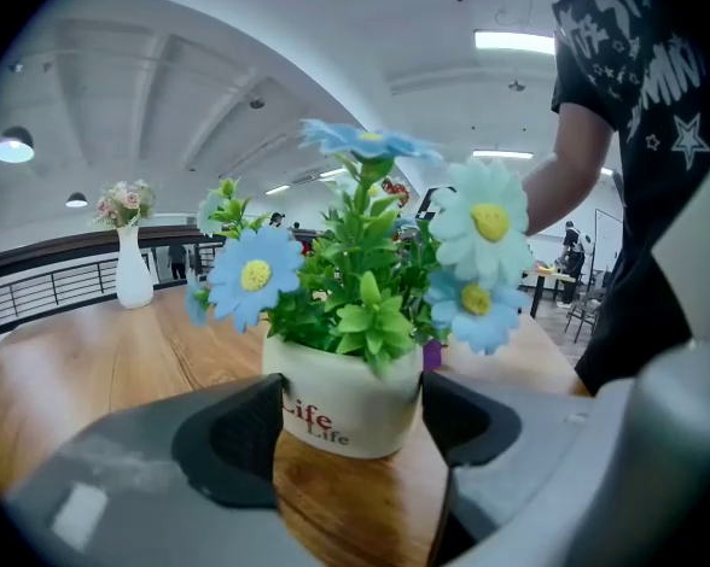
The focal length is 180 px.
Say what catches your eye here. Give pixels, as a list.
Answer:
- white pot (342, 407)
- cloth (431, 356)

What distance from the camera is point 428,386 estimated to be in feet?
0.318

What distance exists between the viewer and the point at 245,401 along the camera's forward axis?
0.207 feet

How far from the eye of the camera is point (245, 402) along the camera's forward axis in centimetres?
6.3

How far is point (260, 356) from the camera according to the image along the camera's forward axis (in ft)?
0.643

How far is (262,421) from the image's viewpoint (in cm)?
7.3

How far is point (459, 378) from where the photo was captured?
0.087 metres

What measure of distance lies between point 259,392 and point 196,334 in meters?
0.251

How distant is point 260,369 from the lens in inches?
6.78

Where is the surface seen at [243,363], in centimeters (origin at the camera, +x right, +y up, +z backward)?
(-12.7, -9.3, -17.9)

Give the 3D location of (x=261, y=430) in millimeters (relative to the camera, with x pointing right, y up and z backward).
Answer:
(-46, -74, -70)

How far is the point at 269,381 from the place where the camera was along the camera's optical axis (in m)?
0.088
